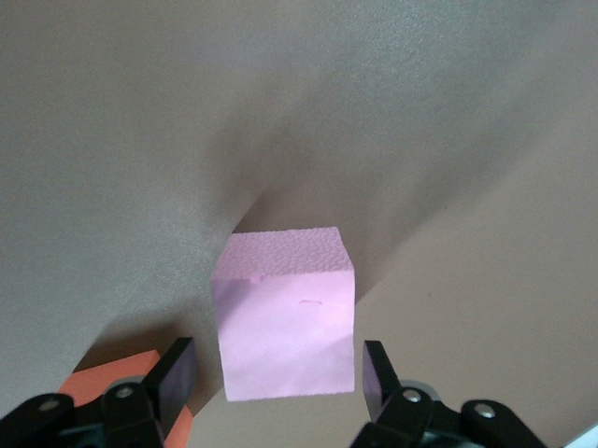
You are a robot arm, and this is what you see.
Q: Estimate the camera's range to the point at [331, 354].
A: 158 mm
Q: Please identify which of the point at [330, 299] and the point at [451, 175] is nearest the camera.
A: The point at [330, 299]
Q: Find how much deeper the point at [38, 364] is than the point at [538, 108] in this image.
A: 39 mm
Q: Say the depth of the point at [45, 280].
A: 210 mm
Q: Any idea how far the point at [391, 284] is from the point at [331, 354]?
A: 75 mm
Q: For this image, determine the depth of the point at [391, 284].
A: 217 mm
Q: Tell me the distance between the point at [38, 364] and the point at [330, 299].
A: 202 mm
